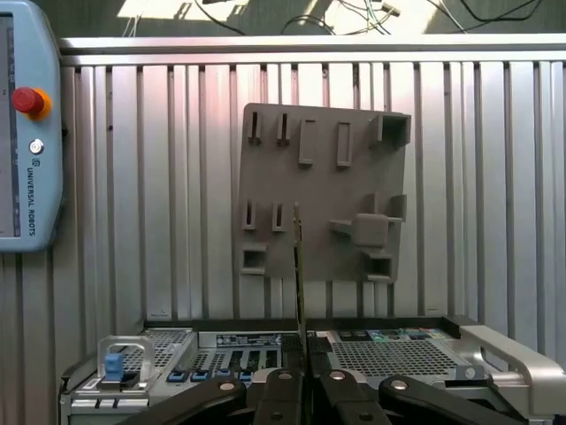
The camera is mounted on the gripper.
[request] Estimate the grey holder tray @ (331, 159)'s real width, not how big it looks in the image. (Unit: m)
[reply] approx. 0.200 m
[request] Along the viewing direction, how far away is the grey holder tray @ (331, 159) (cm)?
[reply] approx. 44.0 cm
